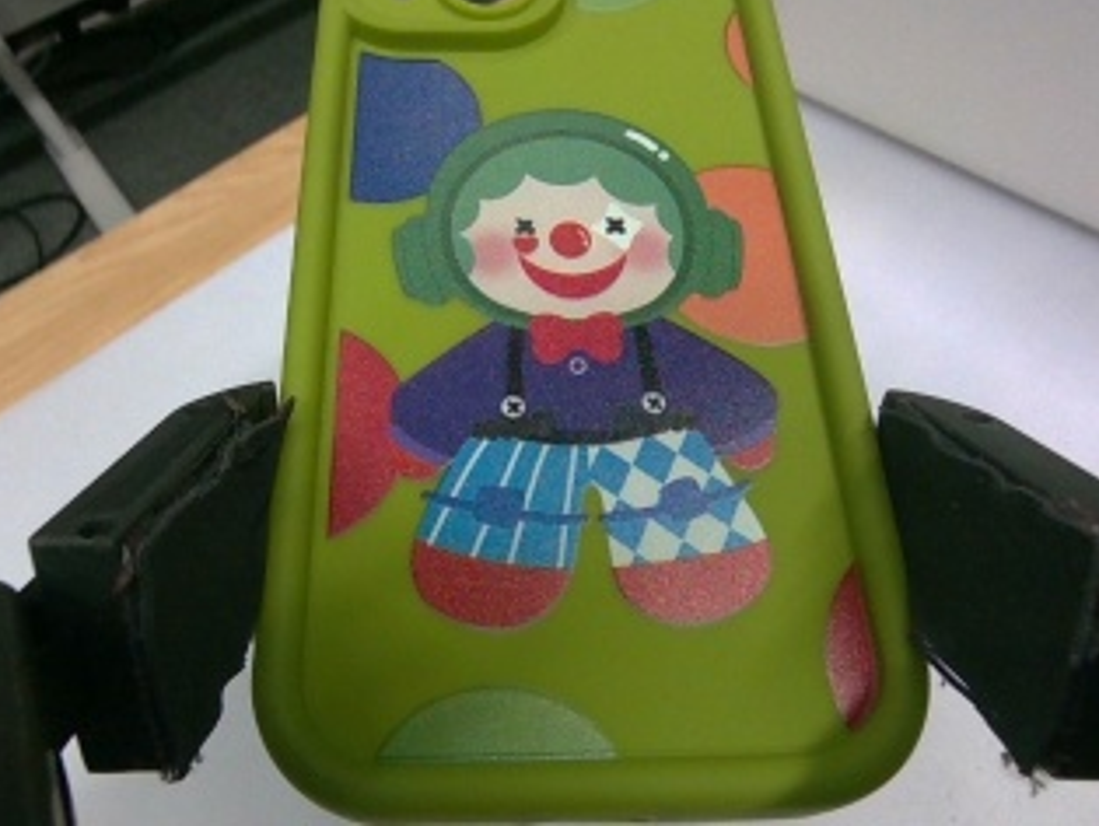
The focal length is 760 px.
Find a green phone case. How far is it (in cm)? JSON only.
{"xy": [582, 628], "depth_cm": 8.1}
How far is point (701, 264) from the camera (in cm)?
9.7
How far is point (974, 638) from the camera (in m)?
0.073
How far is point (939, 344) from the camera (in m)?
0.247
